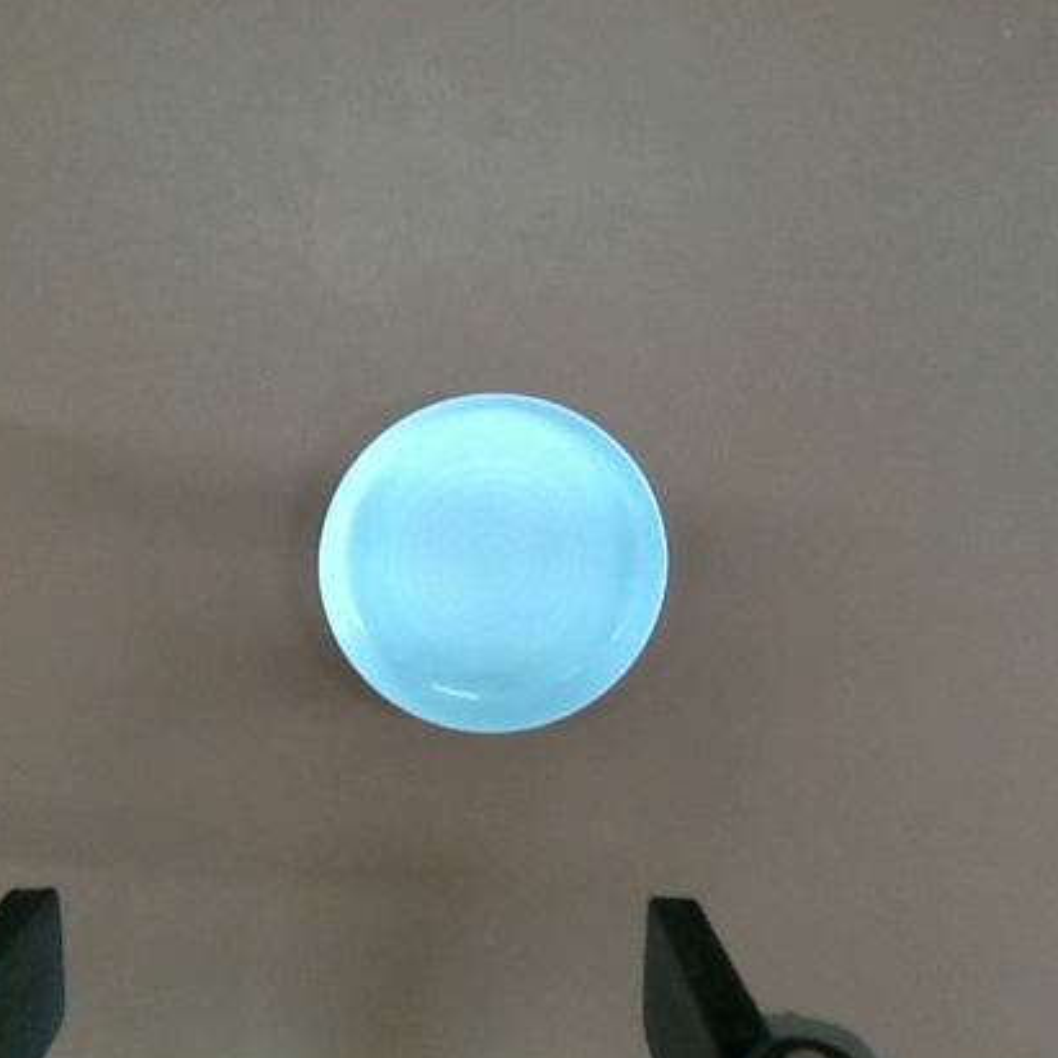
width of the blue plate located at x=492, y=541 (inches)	7.3
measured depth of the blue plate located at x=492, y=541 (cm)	54.3
